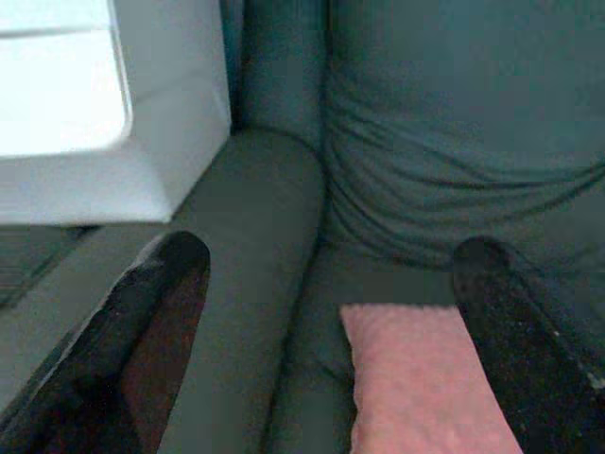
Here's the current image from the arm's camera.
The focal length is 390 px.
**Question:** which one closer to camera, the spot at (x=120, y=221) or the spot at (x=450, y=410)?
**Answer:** the spot at (x=450, y=410)

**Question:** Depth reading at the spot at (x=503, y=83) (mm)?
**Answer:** 541 millimeters

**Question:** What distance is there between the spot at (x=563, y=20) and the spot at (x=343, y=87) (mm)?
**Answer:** 306 millimeters

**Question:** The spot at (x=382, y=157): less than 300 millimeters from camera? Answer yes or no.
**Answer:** no

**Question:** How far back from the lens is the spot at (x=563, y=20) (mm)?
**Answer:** 512 millimeters

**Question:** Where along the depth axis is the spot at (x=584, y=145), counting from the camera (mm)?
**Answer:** 576 millimeters

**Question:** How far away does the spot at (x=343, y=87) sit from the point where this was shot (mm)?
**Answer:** 614 millimeters

